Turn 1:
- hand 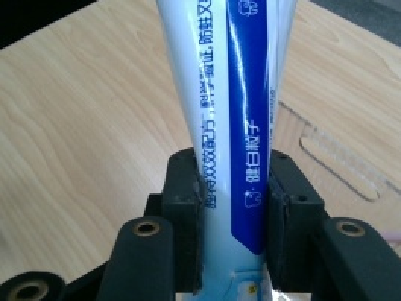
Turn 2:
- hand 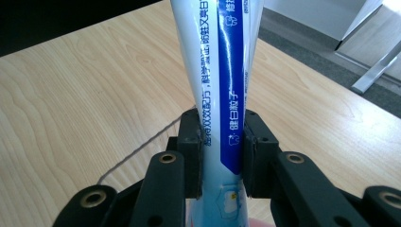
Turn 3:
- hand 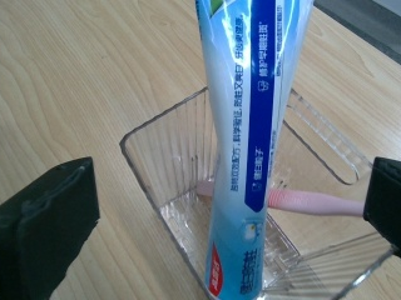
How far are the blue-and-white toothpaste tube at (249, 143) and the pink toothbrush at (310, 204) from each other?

about 0.051m

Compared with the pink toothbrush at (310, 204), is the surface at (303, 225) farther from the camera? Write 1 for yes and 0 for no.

1

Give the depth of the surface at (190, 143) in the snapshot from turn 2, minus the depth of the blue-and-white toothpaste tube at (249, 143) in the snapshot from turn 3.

-0.054m

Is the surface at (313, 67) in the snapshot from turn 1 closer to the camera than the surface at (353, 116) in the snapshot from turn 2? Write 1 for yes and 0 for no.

0

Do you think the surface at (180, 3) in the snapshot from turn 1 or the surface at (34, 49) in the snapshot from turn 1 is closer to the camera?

the surface at (180, 3) in the snapshot from turn 1

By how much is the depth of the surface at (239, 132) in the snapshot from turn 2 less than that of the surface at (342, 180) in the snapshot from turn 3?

0.062m

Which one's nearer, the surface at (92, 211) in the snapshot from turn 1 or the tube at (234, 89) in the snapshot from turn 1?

the tube at (234, 89) in the snapshot from turn 1

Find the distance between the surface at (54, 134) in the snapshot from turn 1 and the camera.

about 0.347m

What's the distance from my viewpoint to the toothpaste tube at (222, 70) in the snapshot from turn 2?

about 0.074m

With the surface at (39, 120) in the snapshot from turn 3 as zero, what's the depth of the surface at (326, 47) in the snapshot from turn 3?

about 0.069m

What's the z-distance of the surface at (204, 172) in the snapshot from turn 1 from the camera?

about 0.082m

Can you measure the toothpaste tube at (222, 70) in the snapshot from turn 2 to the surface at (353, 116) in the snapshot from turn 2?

about 0.293m

